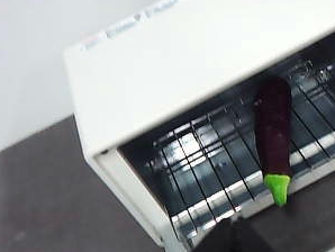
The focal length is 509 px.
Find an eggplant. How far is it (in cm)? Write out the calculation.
Position in the image: (273, 121)
Edges: (255, 140), (290, 140)
Size in pixels = 290 − 255 = 35 px
Physical size ≈ 3.7 cm
Depth = focal length × physical size / size in pixels = 509 × 3.7 / 35 = 53.8 cm
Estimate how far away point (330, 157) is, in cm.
59.1
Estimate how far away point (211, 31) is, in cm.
54.3
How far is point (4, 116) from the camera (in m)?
0.860
